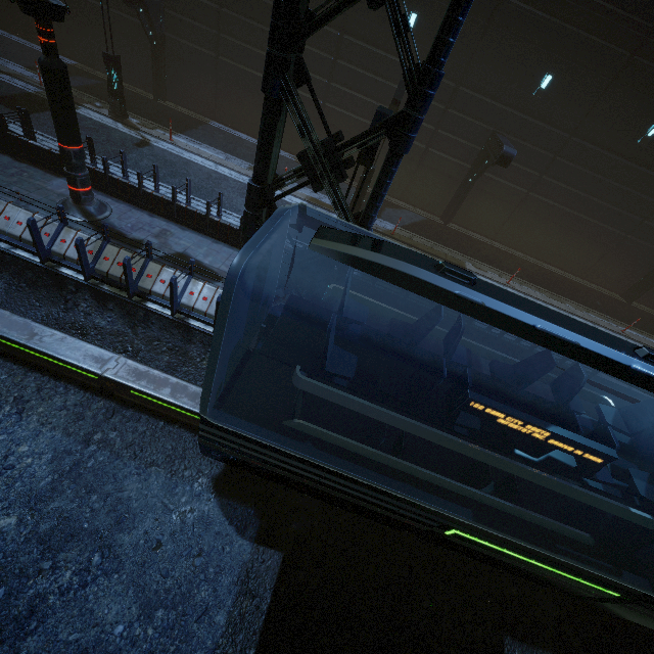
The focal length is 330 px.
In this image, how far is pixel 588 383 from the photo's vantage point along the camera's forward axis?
12.6 m

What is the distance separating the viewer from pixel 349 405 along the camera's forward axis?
4418 mm

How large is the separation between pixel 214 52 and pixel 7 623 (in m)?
22.4

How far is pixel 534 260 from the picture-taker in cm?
1977

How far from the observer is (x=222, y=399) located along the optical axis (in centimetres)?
643

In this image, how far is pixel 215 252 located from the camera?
1103 centimetres

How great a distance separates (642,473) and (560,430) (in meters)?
2.61

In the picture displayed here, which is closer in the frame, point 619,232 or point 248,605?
point 248,605

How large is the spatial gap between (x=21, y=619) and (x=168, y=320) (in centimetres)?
601

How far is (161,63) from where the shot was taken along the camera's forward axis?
1753 centimetres

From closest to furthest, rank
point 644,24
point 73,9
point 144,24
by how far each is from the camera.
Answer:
point 644,24, point 144,24, point 73,9

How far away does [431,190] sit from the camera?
745 inches

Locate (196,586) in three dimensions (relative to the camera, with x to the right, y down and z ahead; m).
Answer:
(-2.42, 4.82, 6.08)

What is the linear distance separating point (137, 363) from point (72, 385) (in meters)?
1.59

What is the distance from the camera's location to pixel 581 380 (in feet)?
17.0

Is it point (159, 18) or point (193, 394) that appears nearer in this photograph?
point (193, 394)

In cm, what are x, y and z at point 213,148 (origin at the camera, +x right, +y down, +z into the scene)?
(-575, -901, 1652)

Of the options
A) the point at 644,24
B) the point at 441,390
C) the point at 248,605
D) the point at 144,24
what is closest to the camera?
the point at 441,390

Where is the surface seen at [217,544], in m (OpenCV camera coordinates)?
(-2.22, 4.38, 6.60)

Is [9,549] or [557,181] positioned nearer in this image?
[9,549]

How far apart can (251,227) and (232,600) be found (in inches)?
303

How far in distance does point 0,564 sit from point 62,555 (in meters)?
0.86

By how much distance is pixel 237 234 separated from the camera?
1124 centimetres
